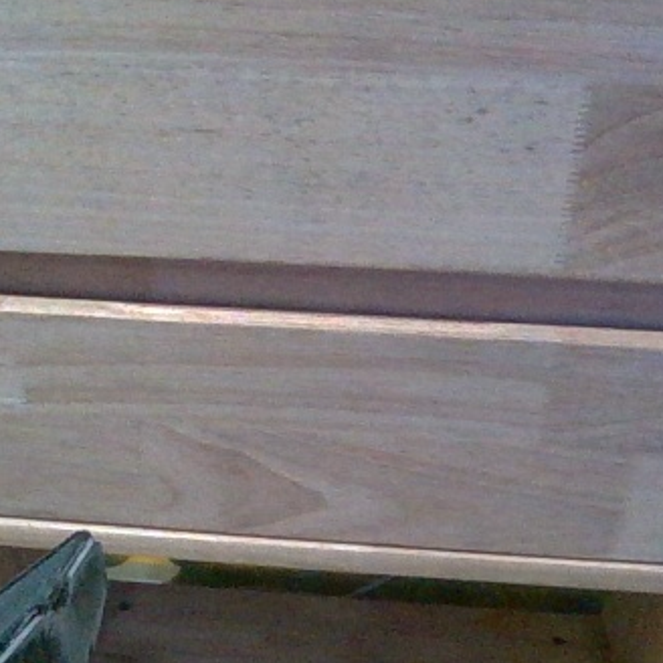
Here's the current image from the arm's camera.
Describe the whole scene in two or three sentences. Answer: A close view shows pale wooden panels, one above the other, with a dark gap between them and visible wood grain. They look like the drawer fronts of a piece of furniture. Below them is a shadowy opening with a small yellowish patch, and part of a dark gripper reaches in at the lower left.
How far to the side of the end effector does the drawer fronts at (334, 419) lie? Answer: left by 0.6 inches
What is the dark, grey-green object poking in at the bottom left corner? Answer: Probably a gripper finger
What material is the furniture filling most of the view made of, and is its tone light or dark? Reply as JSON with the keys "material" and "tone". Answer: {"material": "wood", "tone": "light"}
